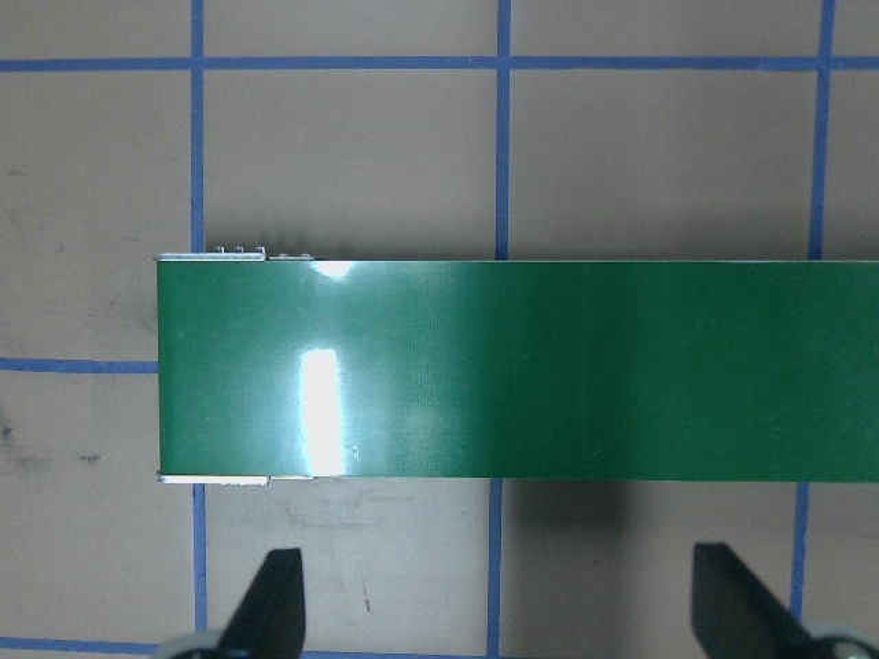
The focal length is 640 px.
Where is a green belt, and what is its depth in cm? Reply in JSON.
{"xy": [596, 371], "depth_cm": 43.2}
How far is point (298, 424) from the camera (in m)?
0.441
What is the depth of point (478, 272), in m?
0.430
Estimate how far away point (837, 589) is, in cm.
50.5
